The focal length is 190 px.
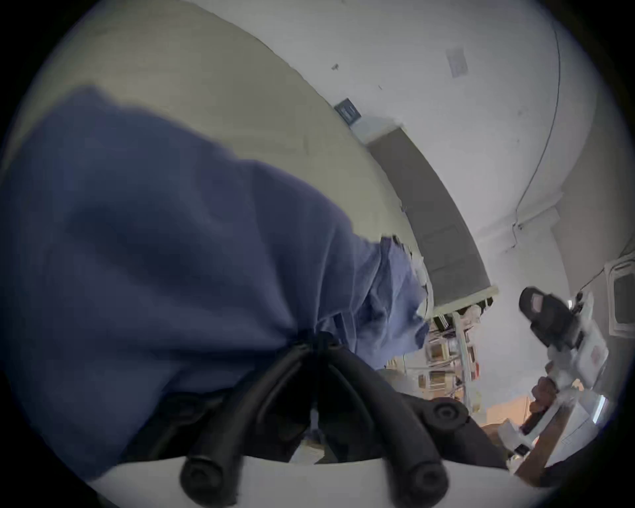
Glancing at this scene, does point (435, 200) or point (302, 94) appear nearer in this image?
point (302, 94)

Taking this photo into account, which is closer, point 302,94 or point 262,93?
point 262,93

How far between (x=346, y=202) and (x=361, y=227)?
0.052 m

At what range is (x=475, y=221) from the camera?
2.805 m

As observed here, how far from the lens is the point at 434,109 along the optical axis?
938mm

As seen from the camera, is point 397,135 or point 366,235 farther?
point 397,135

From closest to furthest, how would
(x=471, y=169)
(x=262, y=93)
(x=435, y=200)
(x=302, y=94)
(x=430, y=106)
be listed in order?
(x=262, y=93) < (x=302, y=94) < (x=435, y=200) < (x=430, y=106) < (x=471, y=169)

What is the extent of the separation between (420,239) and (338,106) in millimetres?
941

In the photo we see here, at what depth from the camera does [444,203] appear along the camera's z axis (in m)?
0.774

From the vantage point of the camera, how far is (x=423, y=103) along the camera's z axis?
2.963 feet

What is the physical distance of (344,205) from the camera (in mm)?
294

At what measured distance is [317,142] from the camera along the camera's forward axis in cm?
31.5

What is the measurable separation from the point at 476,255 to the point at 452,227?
0.175m

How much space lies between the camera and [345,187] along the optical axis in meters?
0.336

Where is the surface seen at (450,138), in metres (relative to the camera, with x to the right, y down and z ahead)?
(1.176, -1.032, 1.171)

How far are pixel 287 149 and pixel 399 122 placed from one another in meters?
1.349

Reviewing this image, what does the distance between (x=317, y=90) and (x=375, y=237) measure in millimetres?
1026

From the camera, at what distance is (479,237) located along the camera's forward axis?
10.036 feet

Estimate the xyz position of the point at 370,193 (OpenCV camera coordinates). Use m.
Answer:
(0.147, -0.171, 0.498)

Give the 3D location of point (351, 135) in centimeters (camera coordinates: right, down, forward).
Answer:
(17.3, -61.8, 83.4)

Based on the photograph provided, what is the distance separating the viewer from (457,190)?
1.852m

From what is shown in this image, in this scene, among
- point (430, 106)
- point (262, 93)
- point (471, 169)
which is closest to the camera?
point (262, 93)

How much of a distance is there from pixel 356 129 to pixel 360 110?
150mm
